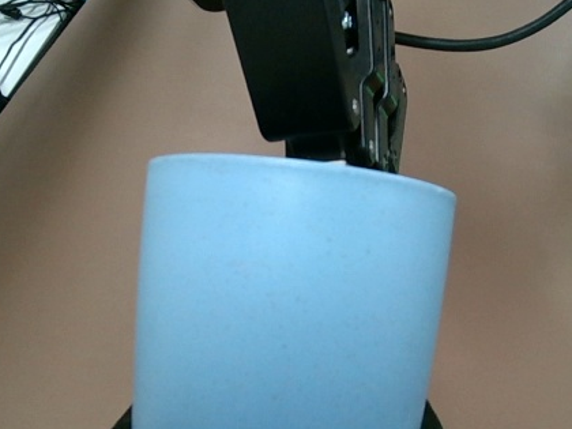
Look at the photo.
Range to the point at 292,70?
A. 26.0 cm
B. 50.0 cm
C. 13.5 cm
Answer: C
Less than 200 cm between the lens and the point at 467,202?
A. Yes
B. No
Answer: A
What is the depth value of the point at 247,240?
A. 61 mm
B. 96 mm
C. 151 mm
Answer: B
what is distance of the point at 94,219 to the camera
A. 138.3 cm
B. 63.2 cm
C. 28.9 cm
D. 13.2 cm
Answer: B
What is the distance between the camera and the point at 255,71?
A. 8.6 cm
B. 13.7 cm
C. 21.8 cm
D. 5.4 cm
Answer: B
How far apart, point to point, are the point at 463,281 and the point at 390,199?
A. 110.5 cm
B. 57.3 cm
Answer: B
